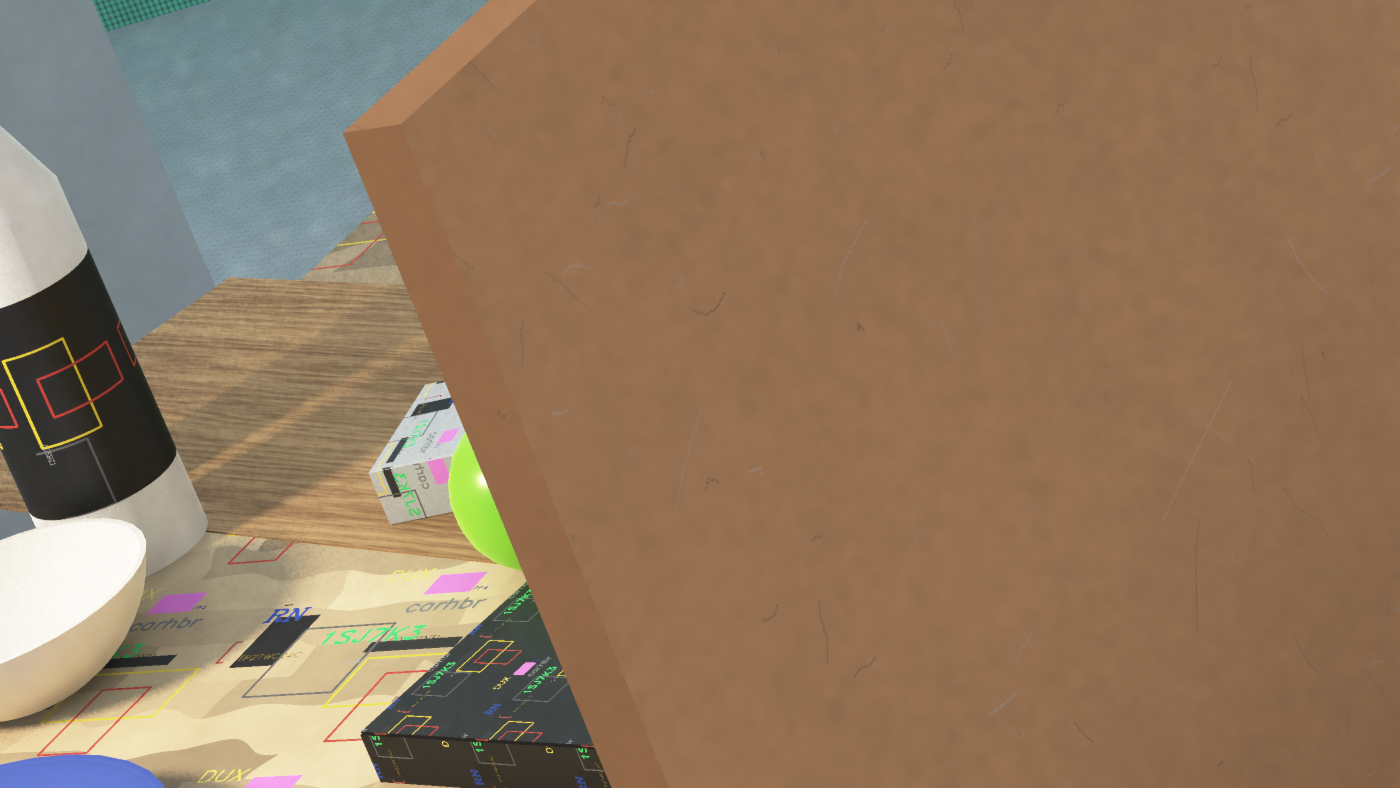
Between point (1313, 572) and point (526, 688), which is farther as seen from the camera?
point (526, 688)

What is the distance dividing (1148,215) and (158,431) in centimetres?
68.0

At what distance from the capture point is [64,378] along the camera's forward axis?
2.061m

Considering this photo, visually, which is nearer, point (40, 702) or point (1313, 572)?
point (1313, 572)

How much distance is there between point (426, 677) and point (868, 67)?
1.654 ft

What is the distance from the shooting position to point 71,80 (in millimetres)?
2670

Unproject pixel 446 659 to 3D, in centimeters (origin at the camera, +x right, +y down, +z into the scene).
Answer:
(-10.5, 11.0, 184.6)

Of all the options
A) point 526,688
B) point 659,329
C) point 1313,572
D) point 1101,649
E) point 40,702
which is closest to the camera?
point 659,329

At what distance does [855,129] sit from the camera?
1406mm

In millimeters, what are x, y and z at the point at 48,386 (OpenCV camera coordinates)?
(-302, -3, 2060)

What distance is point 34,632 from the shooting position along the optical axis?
2.070 m

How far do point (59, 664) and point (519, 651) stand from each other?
25.2 cm

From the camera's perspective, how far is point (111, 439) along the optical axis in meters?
2.078

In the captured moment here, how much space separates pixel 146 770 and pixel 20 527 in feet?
2.537

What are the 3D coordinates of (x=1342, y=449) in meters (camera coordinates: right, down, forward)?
(0.244, 0.021, 1.685)

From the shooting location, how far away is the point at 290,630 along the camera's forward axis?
1989mm

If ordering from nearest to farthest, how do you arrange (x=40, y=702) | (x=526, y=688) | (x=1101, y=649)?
(x=1101, y=649) < (x=526, y=688) < (x=40, y=702)

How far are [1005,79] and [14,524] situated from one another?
122.8 centimetres

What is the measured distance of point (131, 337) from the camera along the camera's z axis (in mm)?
2696

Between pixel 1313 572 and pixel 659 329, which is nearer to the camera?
pixel 659 329

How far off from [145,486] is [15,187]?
0.516ft

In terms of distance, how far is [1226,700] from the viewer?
158.8 centimetres

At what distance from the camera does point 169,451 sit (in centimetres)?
210.7
